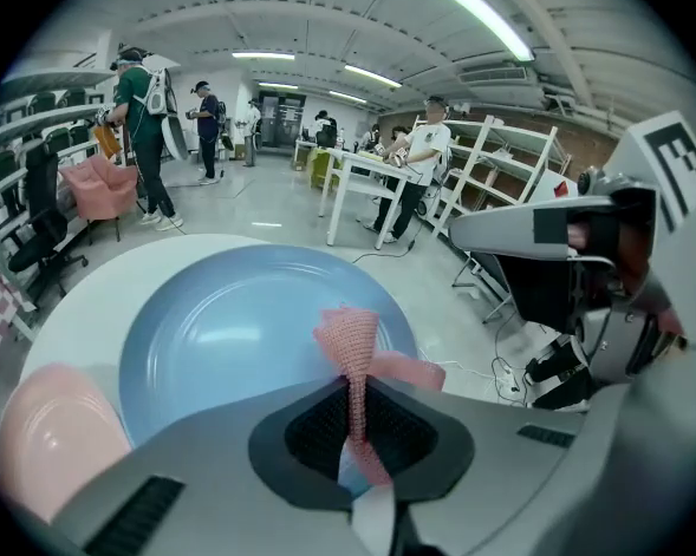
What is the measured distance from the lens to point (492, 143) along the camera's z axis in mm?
2013

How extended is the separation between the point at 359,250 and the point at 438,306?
2.858ft

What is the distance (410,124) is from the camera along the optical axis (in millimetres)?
3613

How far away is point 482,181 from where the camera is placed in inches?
88.29

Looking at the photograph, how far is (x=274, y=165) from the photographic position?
4094 millimetres

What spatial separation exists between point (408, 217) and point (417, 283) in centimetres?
78.6

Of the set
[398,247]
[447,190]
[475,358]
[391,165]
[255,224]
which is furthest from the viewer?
[447,190]

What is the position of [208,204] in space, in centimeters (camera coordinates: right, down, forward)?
(-165.6, -88.7, 176.3)

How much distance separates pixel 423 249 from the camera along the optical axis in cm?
214.1

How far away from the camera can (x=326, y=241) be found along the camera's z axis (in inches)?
66.11

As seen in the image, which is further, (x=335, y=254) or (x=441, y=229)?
(x=441, y=229)

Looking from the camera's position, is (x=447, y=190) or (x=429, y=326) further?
(x=447, y=190)

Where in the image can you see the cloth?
(353, 357)

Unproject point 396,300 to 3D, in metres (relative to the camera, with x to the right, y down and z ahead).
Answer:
(0.358, 0.165, 1.284)

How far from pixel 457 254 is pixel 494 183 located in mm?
1314

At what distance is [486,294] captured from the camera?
171.7 cm

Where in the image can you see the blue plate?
[227,341]

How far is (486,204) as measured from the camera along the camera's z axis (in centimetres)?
222.4

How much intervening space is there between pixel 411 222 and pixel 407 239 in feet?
2.712
